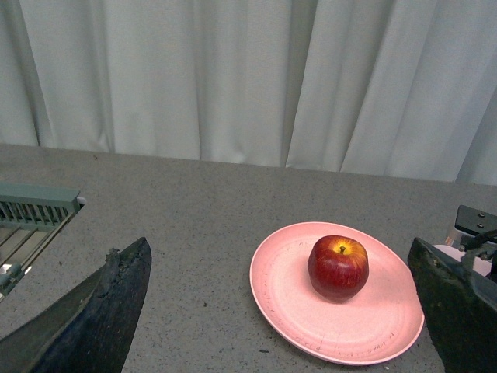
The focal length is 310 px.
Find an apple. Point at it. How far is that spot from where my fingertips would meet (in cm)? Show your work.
Where the fingertips would meet: pixel (279, 247), depth ~ 10.2 cm
Apple: pixel (338, 266), depth ~ 37.4 cm
Ahead = object depth - fingertip depth = 37.4 - 10.2 = 27.2 cm
Right of the fingertips ~ 9.9 cm
Down from the fingertips ~ 7.3 cm
Straight-line distance = sqrt(ahead**2 + right**2 + down**2) = sqrt(27.2**2 + 9.9**2 + 7.3**2) = 29.9 cm
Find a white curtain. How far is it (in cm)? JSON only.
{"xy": [233, 77], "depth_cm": 62.5}
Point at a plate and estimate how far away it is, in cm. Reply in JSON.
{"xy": [287, 311], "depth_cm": 39.4}
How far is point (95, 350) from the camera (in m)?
0.07
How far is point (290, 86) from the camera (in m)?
0.63
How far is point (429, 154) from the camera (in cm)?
68.0
